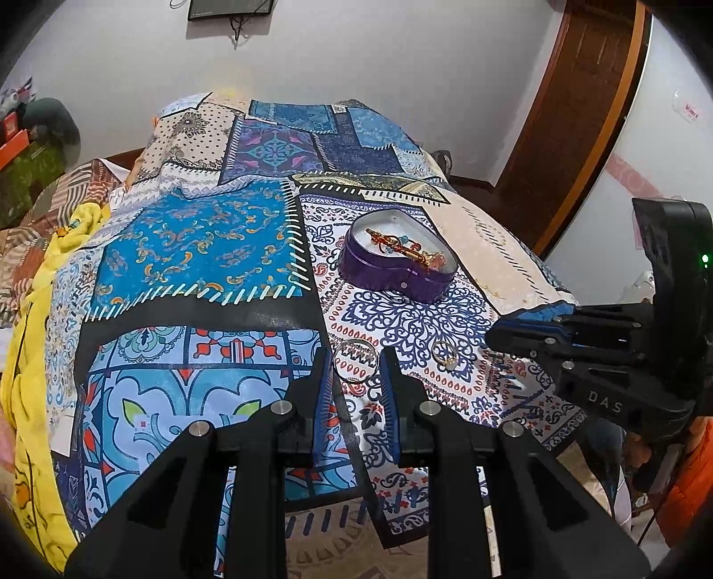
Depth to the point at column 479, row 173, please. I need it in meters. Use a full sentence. From the viewpoint of this photo, the point at column 479, row 173 is 1.964 meters away.
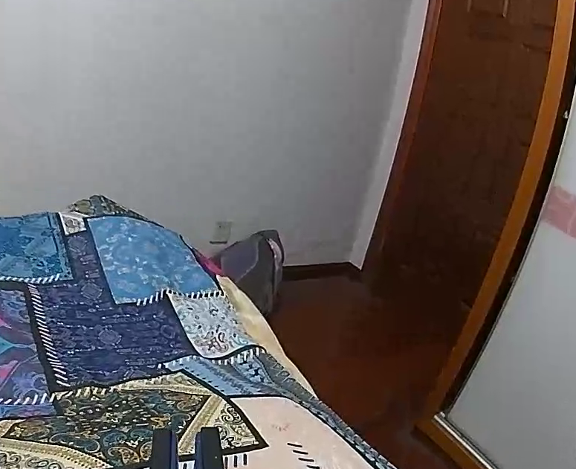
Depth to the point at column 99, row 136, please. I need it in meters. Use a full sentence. From the viewpoint of this photo, the point at column 99, row 136 is 1.362 meters away.
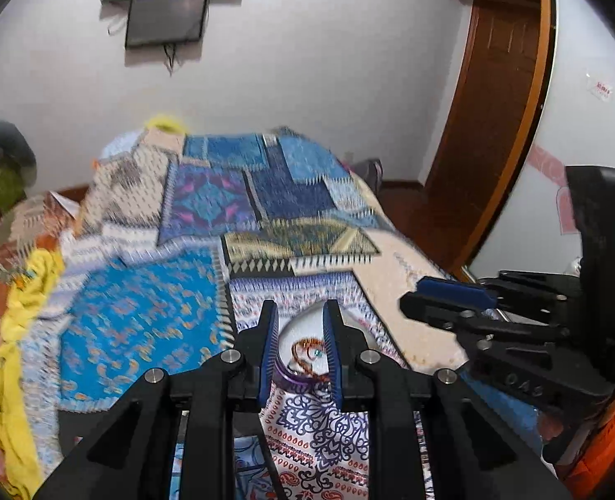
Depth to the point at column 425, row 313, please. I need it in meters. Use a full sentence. From the viewpoint of this photo, the point at column 425, row 313 is 0.137 meters away.
